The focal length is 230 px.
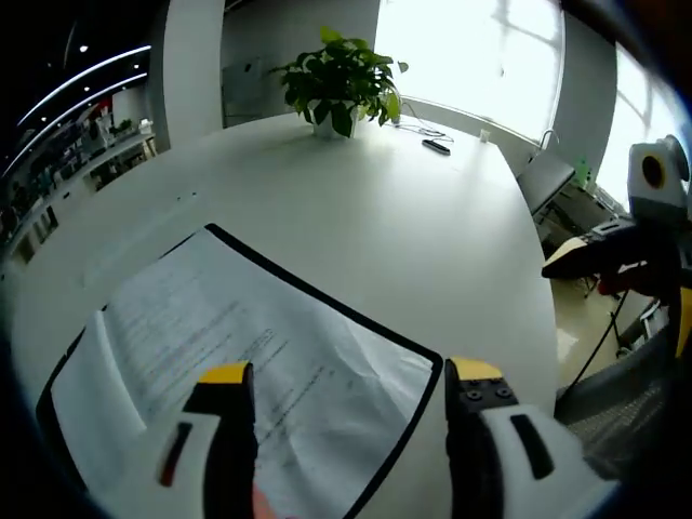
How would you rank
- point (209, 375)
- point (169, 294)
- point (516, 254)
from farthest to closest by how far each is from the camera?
point (516, 254) > point (169, 294) > point (209, 375)

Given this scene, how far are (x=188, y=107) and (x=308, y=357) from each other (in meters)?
2.844

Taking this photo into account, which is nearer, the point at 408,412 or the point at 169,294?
the point at 408,412

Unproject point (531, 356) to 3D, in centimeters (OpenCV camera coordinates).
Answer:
(18.8, 10.0, 16.4)

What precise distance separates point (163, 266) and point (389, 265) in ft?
0.863

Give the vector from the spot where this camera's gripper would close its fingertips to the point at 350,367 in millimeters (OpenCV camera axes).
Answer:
(-2, 18, 33)

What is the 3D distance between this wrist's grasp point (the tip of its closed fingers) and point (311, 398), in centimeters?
4.7

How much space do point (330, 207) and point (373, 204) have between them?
0.066 m

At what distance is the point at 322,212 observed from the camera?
0.310 metres

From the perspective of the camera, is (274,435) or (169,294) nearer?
(274,435)

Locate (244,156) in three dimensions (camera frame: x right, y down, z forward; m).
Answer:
(-0.259, -0.257, 0.483)

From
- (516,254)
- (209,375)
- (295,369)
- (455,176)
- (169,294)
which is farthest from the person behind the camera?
(455,176)

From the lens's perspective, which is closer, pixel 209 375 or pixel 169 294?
pixel 209 375

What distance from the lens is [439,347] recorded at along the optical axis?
0.575 feet

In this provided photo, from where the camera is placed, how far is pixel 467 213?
0.355 meters

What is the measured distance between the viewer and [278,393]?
13.0 cm

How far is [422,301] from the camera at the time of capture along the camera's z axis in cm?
21.2

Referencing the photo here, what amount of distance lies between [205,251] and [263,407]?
187 millimetres

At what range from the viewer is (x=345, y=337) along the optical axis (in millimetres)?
166

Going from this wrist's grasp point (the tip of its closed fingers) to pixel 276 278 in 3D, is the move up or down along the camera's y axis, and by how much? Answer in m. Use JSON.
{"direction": "up", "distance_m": 0.041}

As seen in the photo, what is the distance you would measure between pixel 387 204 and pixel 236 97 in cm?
340.9

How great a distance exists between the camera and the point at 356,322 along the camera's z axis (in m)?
0.189

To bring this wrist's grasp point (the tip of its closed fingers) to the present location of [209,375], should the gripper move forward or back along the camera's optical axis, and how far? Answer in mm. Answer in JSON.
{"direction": "back", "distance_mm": 38}

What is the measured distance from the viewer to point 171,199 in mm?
325

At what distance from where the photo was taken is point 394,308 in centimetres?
20.3

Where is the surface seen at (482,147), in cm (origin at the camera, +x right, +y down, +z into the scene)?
(70.5, -59.1, 95.0)

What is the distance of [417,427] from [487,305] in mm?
150
